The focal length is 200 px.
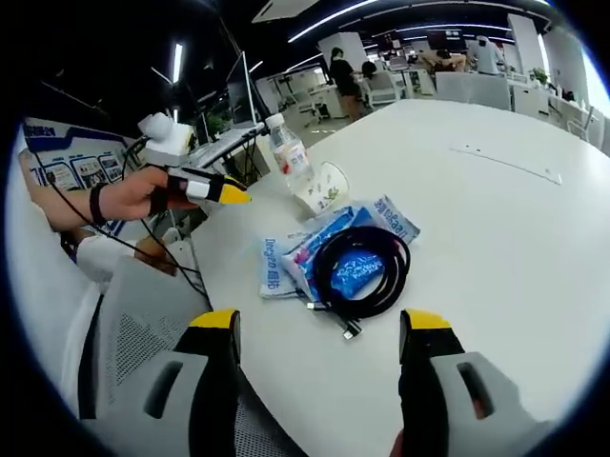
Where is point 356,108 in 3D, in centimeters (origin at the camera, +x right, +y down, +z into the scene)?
(79.1, -215.1, 325.6)

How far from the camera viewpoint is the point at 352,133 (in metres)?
0.635

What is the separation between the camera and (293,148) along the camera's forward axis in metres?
0.338

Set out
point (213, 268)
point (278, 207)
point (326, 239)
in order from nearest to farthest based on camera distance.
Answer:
point (326, 239), point (213, 268), point (278, 207)

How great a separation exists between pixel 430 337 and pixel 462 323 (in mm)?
129

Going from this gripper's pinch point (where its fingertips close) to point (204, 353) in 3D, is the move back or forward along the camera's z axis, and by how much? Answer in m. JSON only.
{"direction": "back", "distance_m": 0.069}

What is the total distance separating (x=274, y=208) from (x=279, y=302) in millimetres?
231

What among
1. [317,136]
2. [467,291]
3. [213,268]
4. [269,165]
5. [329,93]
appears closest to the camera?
[467,291]

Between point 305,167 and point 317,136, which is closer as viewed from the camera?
point 305,167

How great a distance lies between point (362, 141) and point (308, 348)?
54.9 centimetres

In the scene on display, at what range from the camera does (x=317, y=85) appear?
4033 millimetres

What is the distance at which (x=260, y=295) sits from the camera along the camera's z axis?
0.257 metres

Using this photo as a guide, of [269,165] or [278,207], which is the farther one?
[269,165]

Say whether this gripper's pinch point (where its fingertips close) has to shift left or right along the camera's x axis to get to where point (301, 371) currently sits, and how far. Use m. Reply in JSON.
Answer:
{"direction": "left", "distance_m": 0.024}

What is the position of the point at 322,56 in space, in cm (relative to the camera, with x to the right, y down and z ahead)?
(19.4, -400.6, 359.7)

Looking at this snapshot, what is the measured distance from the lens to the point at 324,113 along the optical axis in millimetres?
4129

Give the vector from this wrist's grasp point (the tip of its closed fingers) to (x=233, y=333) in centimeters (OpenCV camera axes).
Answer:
(-4.9, -0.3, -4.9)

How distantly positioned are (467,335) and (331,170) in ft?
0.974

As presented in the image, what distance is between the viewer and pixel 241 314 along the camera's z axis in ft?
0.791

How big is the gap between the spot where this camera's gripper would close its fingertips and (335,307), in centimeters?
7.0

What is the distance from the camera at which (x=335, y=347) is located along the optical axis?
17.3 centimetres

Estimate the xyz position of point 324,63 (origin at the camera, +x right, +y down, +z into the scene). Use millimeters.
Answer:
(240, -3849, 3704)

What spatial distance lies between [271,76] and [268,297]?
5321 millimetres

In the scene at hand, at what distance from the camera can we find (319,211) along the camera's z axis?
32.1cm

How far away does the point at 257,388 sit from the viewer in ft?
0.508

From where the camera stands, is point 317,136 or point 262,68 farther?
point 262,68

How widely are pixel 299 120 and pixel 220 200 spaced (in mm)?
4800
